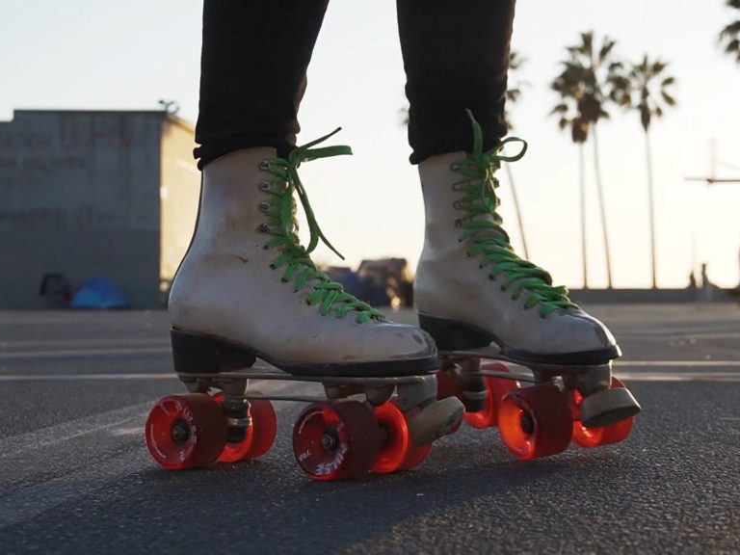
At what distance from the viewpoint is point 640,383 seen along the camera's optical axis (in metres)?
4.20

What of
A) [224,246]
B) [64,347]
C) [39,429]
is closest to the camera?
[224,246]

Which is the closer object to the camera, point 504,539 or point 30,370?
point 504,539

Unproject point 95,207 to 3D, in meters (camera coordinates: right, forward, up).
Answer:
(-8.57, 39.96, 2.18)

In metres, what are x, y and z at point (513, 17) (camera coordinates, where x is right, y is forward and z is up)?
(0.28, 2.55, 0.52)

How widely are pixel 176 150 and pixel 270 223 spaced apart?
40.0 m

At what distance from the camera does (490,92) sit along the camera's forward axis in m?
2.49

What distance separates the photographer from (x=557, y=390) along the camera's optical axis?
219 centimetres

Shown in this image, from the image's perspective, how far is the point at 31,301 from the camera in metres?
40.1

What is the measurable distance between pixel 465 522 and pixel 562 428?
0.61 metres

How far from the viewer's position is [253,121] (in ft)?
7.25

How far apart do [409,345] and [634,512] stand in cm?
51

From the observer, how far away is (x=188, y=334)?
89.1 inches

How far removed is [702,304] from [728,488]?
36062mm

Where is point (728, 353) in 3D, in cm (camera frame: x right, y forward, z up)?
(188, 673, -40)

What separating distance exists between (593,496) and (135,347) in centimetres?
646

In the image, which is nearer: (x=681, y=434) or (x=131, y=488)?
(x=131, y=488)

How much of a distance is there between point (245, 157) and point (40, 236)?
39200 mm

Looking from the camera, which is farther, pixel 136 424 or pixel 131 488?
pixel 136 424

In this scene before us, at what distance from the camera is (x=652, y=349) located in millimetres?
7399

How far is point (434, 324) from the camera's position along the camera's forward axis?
254cm

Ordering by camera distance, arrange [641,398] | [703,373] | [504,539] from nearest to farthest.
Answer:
[504,539], [641,398], [703,373]

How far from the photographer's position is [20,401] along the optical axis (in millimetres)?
3623
